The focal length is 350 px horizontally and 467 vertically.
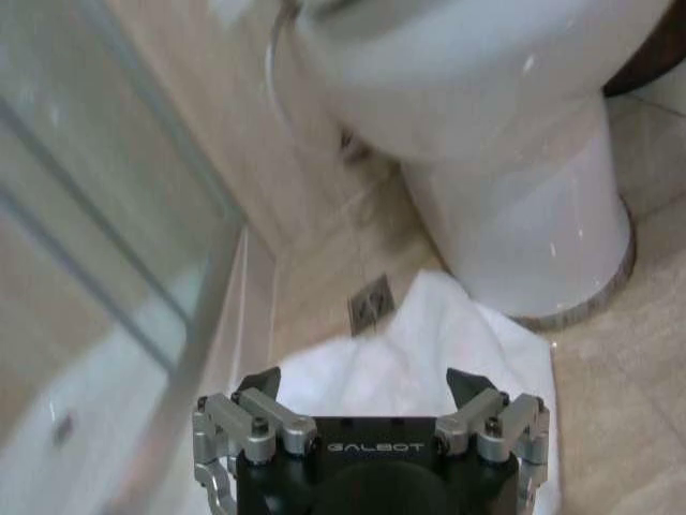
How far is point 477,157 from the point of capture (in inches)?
14.15

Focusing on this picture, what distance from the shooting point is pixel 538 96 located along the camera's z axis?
26.8 cm

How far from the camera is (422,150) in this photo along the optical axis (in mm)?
361

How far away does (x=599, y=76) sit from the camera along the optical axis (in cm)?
26.9

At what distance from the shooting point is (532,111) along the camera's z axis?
285mm

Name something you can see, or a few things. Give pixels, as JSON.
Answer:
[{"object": "towel", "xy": [413, 359]}]

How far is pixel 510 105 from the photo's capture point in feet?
0.92
